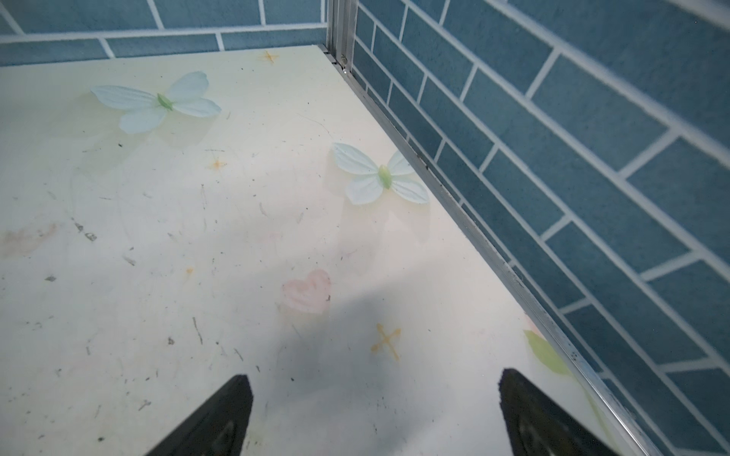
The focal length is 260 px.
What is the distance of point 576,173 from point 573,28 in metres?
0.096

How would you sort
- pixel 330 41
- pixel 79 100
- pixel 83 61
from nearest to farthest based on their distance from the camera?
pixel 79 100 < pixel 83 61 < pixel 330 41

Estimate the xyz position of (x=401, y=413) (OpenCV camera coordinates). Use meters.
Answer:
(0.021, 0.108, 0.168)

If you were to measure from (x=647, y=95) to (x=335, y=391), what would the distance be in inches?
10.37

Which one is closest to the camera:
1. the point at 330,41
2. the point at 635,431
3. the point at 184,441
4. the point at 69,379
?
the point at 184,441

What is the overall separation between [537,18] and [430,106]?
14.4 centimetres

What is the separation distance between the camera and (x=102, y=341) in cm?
15.9

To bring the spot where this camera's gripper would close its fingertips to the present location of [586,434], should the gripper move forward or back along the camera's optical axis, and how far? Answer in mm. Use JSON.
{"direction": "back", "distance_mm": 31}

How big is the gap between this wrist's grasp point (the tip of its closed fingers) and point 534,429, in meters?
0.052

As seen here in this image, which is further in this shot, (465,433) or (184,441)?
(465,433)

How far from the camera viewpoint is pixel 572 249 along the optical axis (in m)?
0.228

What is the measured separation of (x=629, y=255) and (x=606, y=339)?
82 mm

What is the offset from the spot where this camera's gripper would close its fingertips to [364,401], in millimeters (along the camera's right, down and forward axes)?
(-4, 50, 72)

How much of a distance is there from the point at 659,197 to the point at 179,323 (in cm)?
32.7

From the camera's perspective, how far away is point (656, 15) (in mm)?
147

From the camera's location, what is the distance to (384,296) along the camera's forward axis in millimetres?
209

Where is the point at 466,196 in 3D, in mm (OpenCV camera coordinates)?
(124, -47, 324)

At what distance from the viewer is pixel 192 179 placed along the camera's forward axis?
0.770 feet

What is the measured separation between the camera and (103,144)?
23.8 centimetres

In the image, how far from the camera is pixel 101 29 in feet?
0.951

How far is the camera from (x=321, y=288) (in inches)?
8.00

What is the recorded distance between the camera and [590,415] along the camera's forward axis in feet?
0.629

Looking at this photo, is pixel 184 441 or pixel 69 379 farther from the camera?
pixel 69 379

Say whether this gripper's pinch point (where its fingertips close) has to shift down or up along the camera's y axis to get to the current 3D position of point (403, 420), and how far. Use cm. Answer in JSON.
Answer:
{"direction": "down", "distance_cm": 6.0}

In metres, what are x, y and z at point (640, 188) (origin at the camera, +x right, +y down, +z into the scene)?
(0.186, -0.031, 0.175)

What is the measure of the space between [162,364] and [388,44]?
0.428 meters

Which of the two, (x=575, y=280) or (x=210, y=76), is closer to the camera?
(x=575, y=280)
